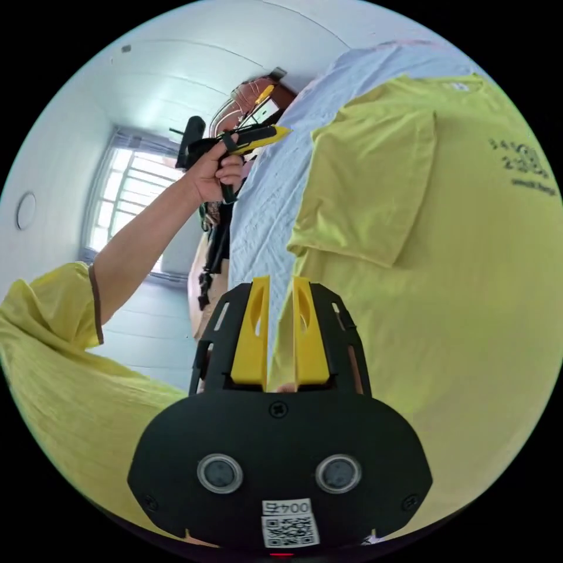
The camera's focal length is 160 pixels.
Point x=318, y=168 — depth? Answer: 247 mm.
Find the distance between point x=232, y=156 and the camera. Answer: 221 mm.
What distance separates point x=236, y=159 from the camera? Answer: 225 mm.
distance from camera to point x=226, y=180? Answer: 241 mm.
Point x=275, y=315 — depth? Answer: 267 mm.
Work out how far point x=236, y=159 is from point x=232, y=156. Answer: 9 mm.
